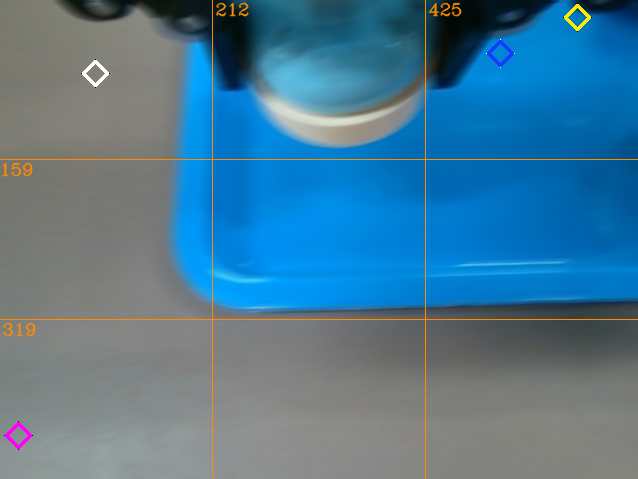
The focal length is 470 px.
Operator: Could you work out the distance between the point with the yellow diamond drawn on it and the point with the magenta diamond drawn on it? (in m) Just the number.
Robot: 0.37
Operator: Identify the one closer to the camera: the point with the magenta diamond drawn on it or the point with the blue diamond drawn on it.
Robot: point with the magenta diamond drawn on it
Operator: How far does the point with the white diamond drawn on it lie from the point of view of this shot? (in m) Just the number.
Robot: 0.28
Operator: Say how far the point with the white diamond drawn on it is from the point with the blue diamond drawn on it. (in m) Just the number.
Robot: 0.24
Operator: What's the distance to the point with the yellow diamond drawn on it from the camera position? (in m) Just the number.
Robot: 0.28
